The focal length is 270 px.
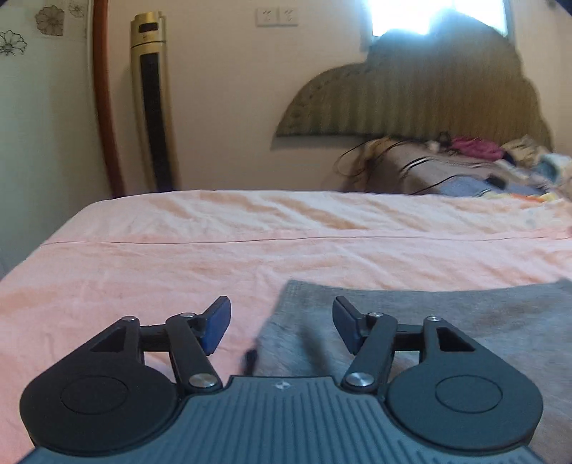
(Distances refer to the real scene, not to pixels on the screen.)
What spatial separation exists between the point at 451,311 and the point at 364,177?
2.991 ft

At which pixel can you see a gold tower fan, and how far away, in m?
(152, 107), 0.738 m

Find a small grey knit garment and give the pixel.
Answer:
(447,314)

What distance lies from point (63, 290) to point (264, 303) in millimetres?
231

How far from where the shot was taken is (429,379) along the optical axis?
2.14 inches

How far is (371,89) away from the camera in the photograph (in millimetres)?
961

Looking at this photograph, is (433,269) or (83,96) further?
(83,96)

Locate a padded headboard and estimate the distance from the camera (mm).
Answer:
(411, 104), 997 mm

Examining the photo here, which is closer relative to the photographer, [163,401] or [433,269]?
[163,401]

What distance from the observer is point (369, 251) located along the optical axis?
11.58 inches

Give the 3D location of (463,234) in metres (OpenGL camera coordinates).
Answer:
(0.263, 0.005, -0.324)

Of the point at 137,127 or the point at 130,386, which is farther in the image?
the point at 137,127

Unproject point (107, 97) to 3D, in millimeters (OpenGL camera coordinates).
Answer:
(-757, 608, -854)

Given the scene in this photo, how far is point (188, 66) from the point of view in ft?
2.833

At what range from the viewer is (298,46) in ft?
2.896

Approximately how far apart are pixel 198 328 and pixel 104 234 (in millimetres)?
322

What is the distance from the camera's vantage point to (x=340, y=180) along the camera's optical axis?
3.880 feet

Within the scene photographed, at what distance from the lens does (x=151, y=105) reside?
0.733 meters

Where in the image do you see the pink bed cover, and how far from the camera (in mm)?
(215, 250), 298 mm

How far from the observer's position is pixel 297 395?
55 mm

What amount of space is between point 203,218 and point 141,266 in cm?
12.3
